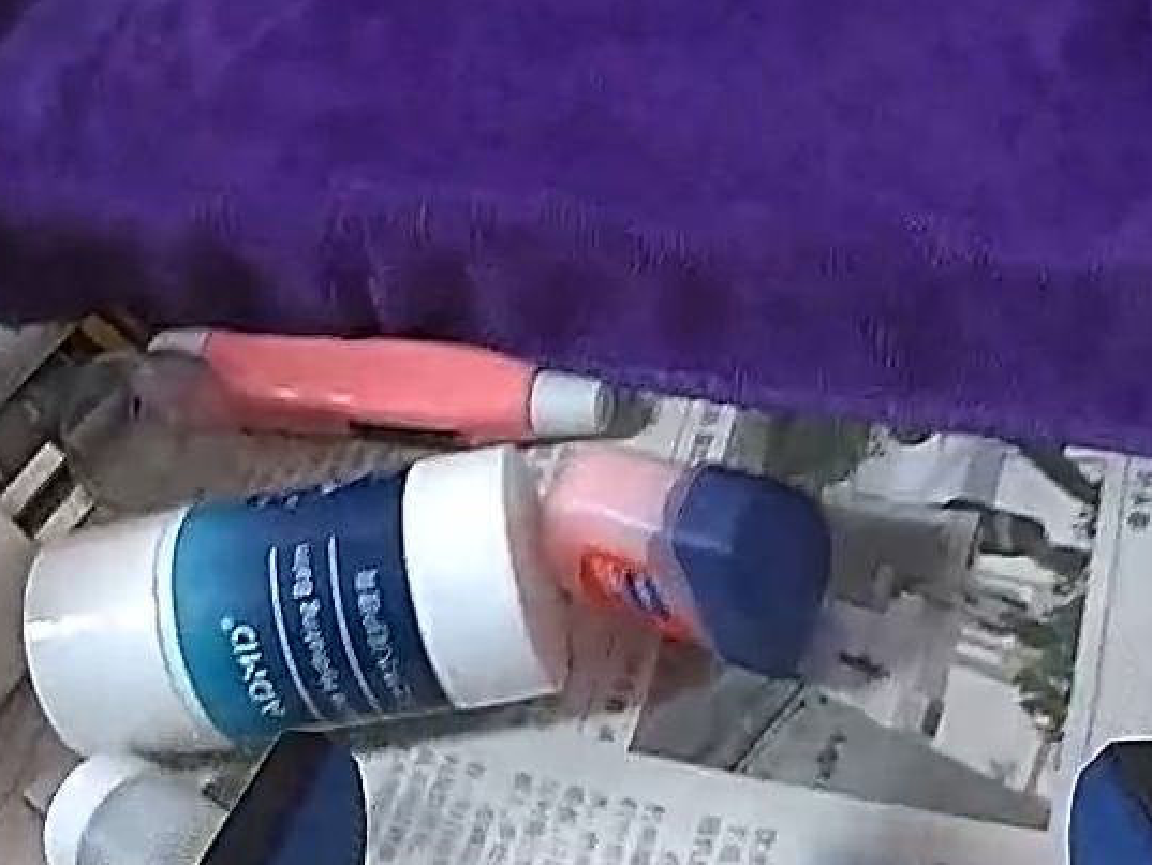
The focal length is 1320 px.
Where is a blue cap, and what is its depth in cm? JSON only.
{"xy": [758, 552], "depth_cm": 16.8}
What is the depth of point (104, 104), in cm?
28.6
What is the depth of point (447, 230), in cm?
20.1
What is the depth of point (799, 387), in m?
0.209
